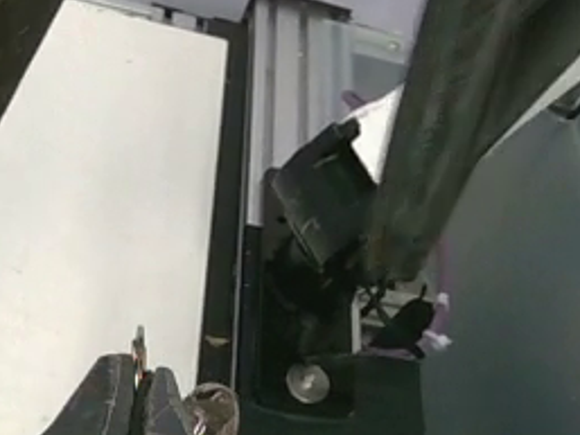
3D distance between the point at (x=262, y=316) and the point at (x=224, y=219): 8.8 centimetres
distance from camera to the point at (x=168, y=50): 74.6 centimetres
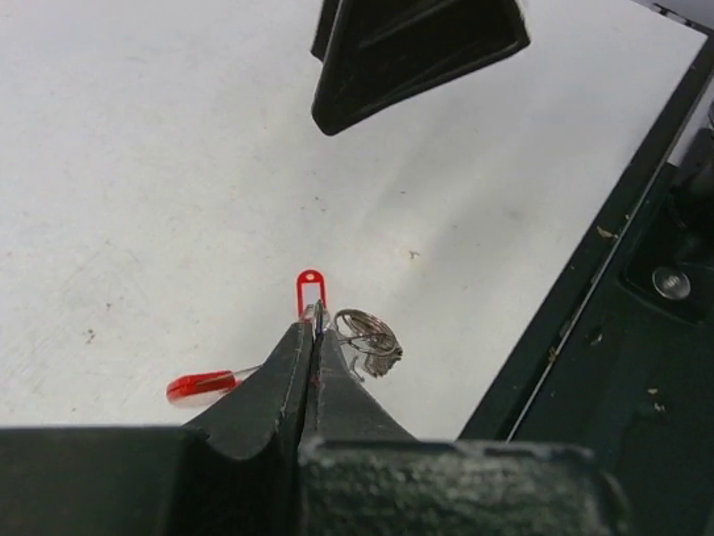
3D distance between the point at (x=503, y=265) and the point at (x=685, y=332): 15.0 centimetres
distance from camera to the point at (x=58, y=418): 35.8 centimetres
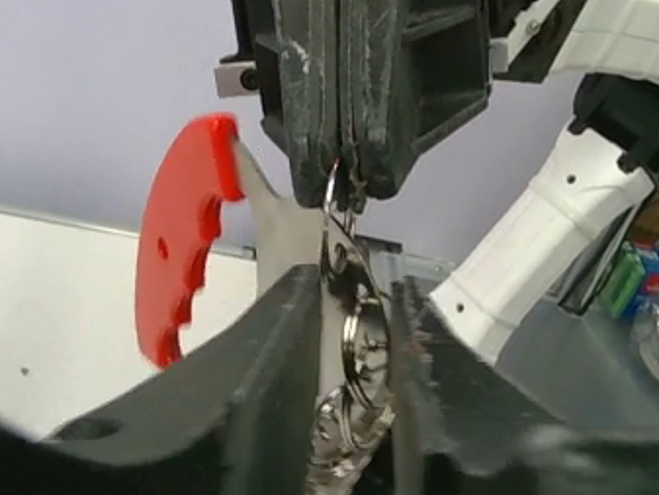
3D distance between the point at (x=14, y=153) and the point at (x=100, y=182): 8.9 centimetres
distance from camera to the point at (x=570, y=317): 88.5 centimetres
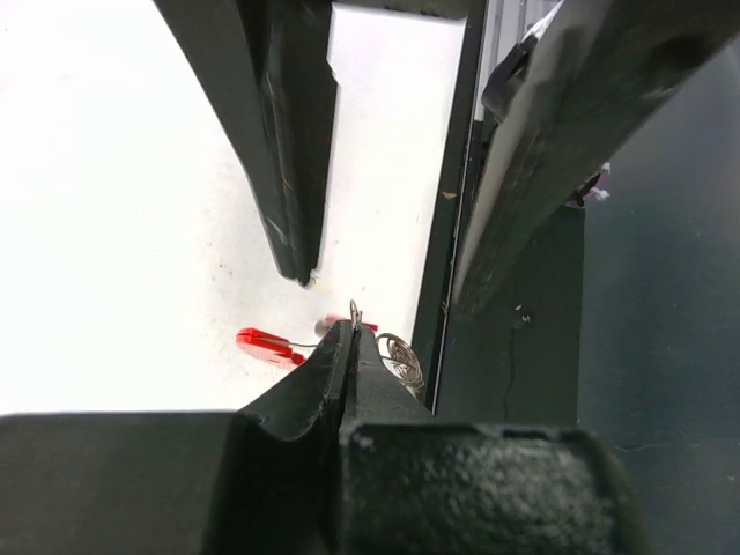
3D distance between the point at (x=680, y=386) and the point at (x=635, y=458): 8.7 centimetres
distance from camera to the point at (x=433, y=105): 53.0 centimetres
